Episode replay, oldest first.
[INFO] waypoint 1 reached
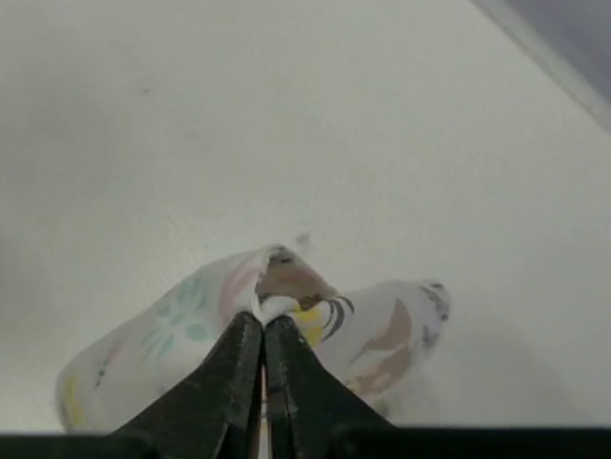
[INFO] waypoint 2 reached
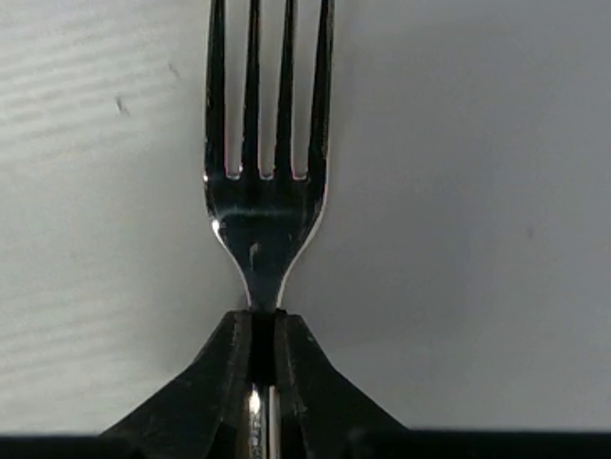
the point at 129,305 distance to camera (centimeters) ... 14.7
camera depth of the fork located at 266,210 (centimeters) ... 13.3
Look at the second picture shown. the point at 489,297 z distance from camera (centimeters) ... 15.7
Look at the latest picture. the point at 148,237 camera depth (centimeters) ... 14.2
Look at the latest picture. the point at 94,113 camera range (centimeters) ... 13.3
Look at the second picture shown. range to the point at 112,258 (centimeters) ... 14.3
